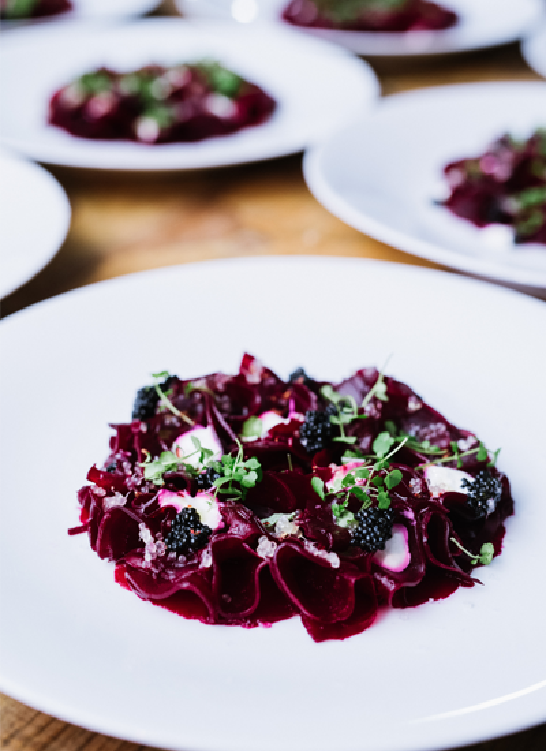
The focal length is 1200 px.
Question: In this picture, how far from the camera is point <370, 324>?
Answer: About 44.5cm

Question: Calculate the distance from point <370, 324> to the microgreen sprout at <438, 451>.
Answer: About 8.9cm

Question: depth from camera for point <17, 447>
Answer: About 37.4cm

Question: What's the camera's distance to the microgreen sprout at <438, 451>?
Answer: About 36.9cm

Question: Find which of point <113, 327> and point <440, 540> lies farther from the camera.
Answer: Point <113, 327>

